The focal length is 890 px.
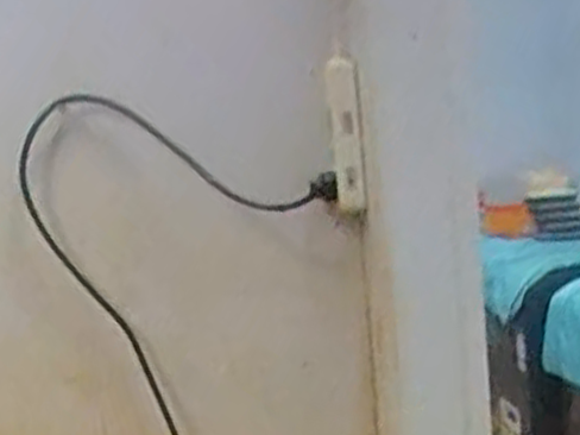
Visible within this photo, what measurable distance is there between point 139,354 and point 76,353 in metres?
0.071

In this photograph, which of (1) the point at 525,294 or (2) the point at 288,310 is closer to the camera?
(2) the point at 288,310

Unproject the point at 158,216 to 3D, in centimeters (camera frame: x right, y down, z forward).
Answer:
(-14.3, 0.0, 97.7)

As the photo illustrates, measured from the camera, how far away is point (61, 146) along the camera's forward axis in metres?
0.983

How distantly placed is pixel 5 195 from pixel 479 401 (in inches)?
22.36

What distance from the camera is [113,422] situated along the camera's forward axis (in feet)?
3.286

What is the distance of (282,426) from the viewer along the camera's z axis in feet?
3.437

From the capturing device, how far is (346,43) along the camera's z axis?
3.094ft

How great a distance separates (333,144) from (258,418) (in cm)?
33.9

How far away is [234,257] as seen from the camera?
1.034 m

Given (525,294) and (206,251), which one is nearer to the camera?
(206,251)

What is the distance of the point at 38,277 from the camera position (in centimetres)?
99.1

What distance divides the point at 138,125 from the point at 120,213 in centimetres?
9.8

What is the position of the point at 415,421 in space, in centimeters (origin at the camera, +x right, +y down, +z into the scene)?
(14.4, 23.4, 101.1)

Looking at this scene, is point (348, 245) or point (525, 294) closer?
point (348, 245)

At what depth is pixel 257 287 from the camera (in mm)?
1038

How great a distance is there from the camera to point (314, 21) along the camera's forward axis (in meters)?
0.967

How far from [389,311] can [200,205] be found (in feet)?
0.794

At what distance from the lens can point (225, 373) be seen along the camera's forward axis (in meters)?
1.045

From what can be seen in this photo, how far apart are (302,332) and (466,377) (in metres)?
0.196

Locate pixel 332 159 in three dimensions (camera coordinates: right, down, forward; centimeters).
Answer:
(4.5, -6.2, 96.1)
